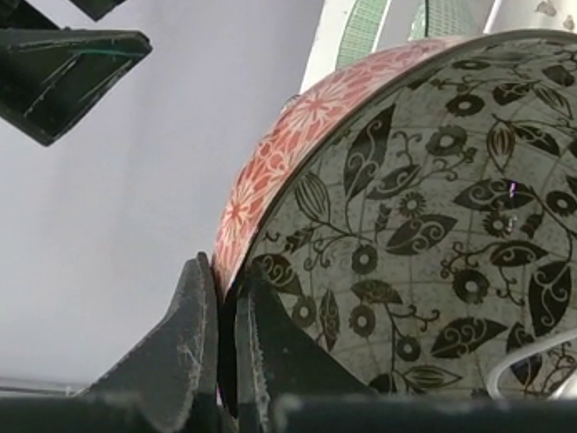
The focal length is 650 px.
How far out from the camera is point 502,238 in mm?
184

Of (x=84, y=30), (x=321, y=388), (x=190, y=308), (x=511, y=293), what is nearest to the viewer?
(x=321, y=388)

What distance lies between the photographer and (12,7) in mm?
389

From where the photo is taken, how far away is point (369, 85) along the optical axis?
12.3cm

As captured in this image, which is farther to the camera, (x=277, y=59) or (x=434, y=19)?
(x=277, y=59)

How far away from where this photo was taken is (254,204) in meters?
0.124

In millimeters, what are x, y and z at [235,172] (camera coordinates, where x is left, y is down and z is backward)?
(64, -53, -779)

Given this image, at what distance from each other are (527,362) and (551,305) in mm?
17

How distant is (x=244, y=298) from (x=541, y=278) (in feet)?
0.338

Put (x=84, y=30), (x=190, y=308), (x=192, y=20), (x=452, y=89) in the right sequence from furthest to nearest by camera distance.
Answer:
(x=192, y=20), (x=84, y=30), (x=452, y=89), (x=190, y=308)

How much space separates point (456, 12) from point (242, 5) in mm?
414

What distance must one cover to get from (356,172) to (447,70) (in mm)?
34

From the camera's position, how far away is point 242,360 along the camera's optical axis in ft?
0.306

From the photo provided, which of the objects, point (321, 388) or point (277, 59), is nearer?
point (321, 388)

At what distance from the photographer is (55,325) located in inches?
32.53

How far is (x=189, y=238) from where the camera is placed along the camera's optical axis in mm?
808

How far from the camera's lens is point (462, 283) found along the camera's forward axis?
0.187m

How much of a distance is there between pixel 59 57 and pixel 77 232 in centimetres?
47.1

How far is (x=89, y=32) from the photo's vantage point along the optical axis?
32.7 centimetres

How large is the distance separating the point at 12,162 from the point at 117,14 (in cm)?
20.6

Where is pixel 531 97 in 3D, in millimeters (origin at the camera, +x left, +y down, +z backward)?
(-58, -29, -160)

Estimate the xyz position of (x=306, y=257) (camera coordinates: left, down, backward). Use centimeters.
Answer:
(-0.4, 1.0, -16.9)

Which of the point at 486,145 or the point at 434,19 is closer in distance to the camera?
the point at 486,145
